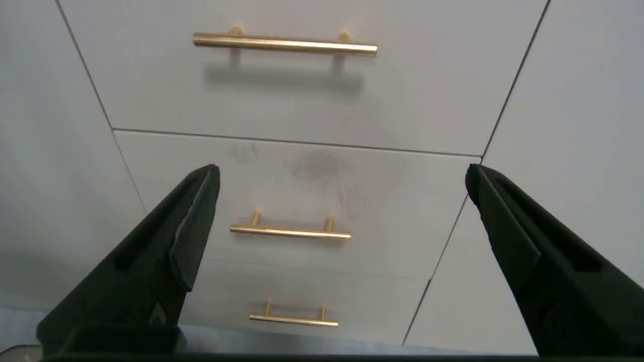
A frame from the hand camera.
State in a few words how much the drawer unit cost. Can't tell from the photo.
The spot at pixel [57, 18]: more than 20 inches from the lens or not? Write 1 for yes and 0 for no. 0
Need to know if the spot at pixel [298, 234] is further from the camera than the spot at pixel [428, 96]. Write 1 for yes and 0 for no. 1
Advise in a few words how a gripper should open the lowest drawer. Grasp the bar and pull straight out.
Order the white drawer fronts at [301, 181] and the spot at pixel [247, 276] by distance to the camera: which is closest? the white drawer fronts at [301, 181]
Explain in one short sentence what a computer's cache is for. A cache keeps frequently used data close at hand so it can be accessed faster.
what depth is the spot at pixel [154, 48] at 11.3 inches
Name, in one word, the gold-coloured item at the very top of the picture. Handle
